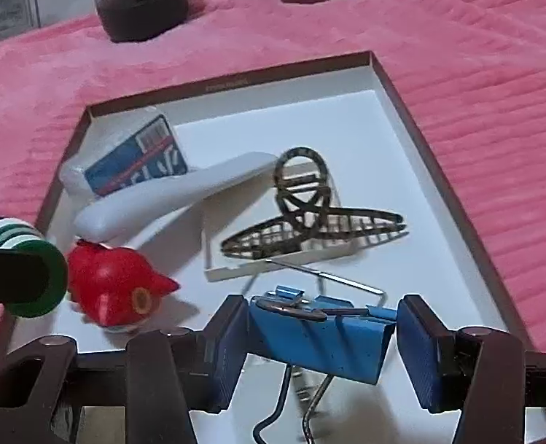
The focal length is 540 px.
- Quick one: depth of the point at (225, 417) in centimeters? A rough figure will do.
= 25
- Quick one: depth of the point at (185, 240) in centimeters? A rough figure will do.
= 35
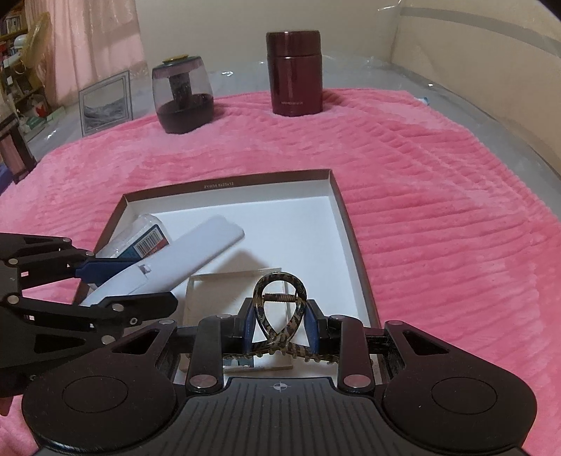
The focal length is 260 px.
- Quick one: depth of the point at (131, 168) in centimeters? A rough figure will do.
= 38
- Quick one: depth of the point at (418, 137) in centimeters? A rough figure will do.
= 39
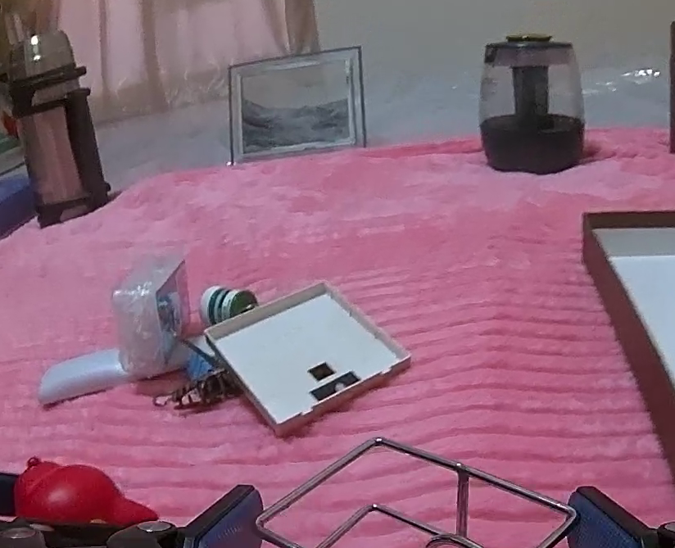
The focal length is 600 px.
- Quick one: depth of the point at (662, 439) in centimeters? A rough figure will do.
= 25
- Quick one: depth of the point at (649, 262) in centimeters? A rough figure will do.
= 41
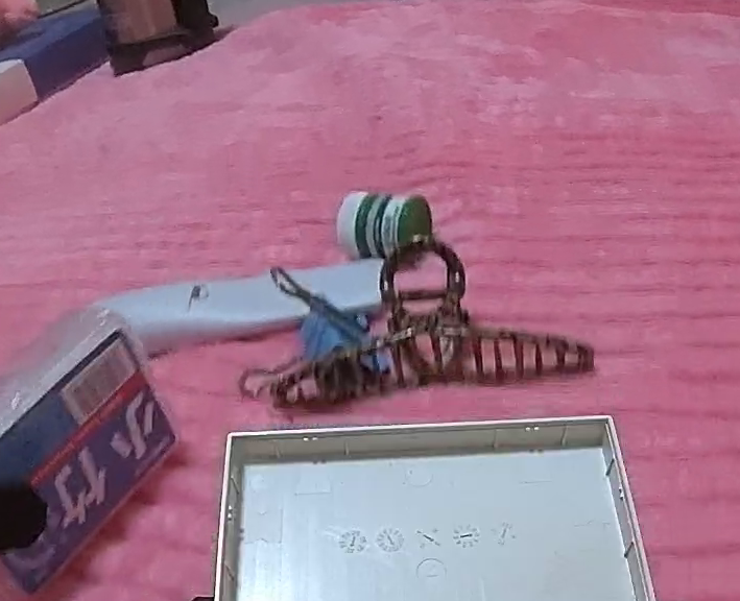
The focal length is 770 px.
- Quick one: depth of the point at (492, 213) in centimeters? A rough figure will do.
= 35
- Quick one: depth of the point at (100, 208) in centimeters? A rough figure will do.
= 47
